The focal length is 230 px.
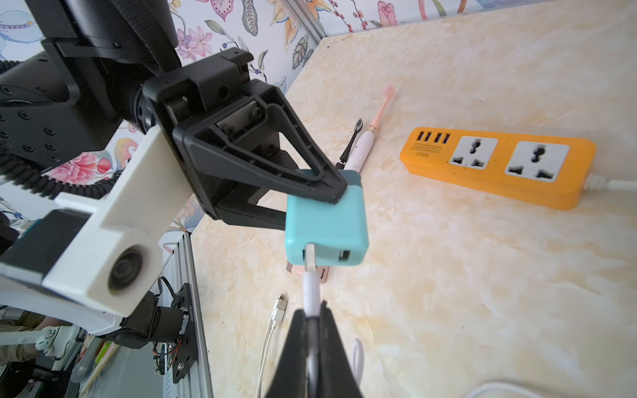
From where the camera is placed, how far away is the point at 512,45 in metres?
0.289

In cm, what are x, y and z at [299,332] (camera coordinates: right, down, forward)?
(-0.7, 4.3, 8.1)

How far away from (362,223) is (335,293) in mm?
230

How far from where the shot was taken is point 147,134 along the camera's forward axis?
118mm

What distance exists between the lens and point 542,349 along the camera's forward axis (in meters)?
0.182

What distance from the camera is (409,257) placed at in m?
0.270

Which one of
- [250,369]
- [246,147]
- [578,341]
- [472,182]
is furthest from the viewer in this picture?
[250,369]

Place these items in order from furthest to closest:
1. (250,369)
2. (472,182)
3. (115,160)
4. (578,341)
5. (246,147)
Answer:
1. (115,160)
2. (250,369)
3. (472,182)
4. (578,341)
5. (246,147)

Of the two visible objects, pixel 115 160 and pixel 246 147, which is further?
pixel 115 160

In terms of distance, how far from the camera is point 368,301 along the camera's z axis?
0.916ft

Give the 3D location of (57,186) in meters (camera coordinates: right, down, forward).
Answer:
(-0.128, -0.005, 0.109)

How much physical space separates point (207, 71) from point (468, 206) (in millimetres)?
265

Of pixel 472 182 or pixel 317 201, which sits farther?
pixel 472 182

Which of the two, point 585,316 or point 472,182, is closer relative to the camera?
point 585,316

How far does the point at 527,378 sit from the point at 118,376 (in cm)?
91.5

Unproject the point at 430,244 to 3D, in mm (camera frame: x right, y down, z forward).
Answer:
(123, 47, 260)

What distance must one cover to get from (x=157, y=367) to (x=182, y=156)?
616 mm

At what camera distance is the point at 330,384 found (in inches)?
2.43

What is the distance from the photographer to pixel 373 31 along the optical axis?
0.504 meters

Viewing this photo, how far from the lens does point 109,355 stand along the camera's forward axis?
711mm

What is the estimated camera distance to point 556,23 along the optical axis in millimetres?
267

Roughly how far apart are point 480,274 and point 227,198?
9.16 inches

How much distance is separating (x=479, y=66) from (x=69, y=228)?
0.418 m
